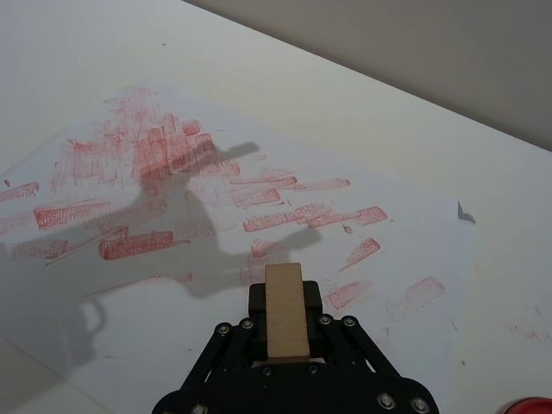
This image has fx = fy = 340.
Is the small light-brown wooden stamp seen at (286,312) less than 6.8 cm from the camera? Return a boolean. False
